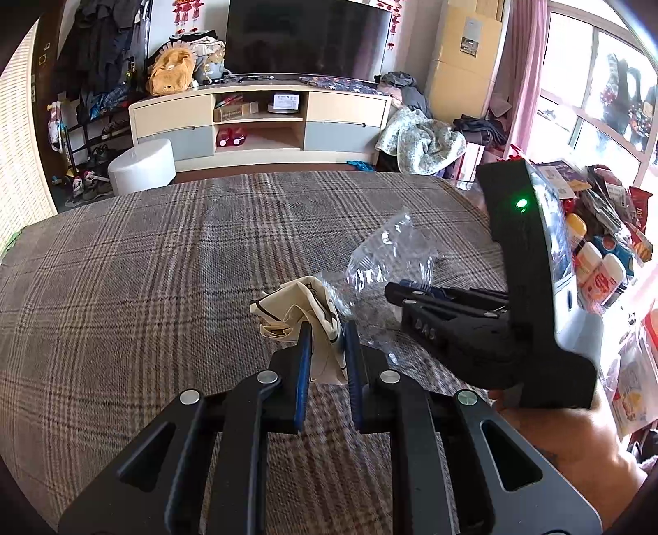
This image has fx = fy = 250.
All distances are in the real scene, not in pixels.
point (301, 153)–point (454, 99) distance	113 cm
distance from camera to point (342, 262)	26 cm
point (301, 153) distance to camera	134 cm
point (530, 393) distance to camera	7 cm
distance from camera to point (216, 105)	105 cm
nearer to lens (point (341, 267) / point (454, 99))	point (341, 267)
point (454, 157) distance from viewpoint	133 cm
